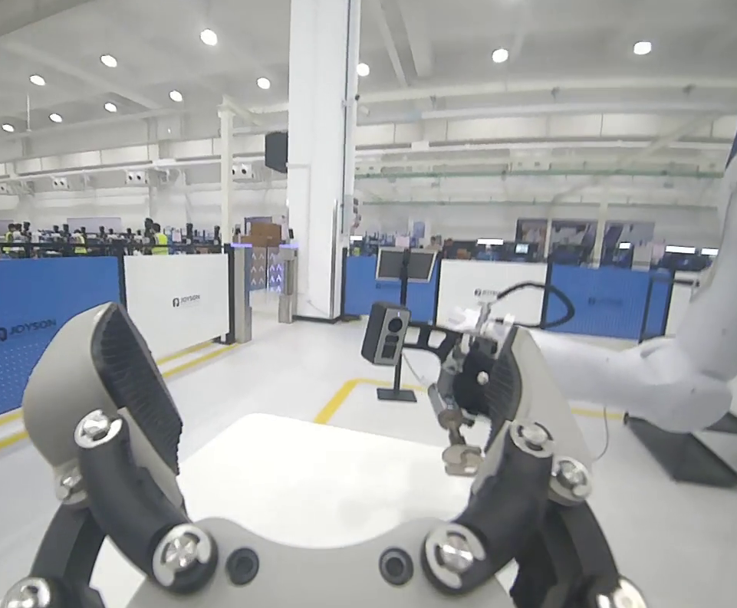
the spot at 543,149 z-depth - 5.98 meters
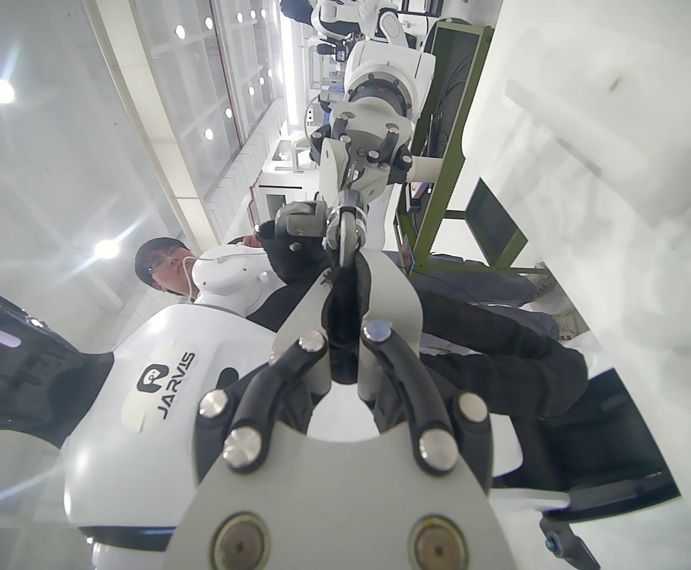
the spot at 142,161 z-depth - 4.10 meters
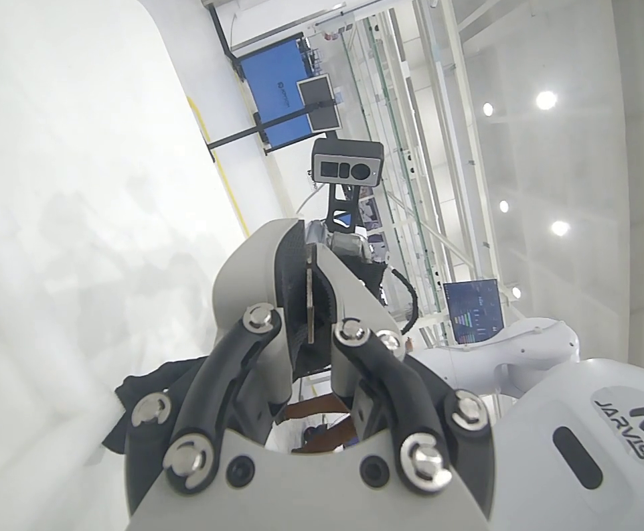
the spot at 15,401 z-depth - 0.18 meters
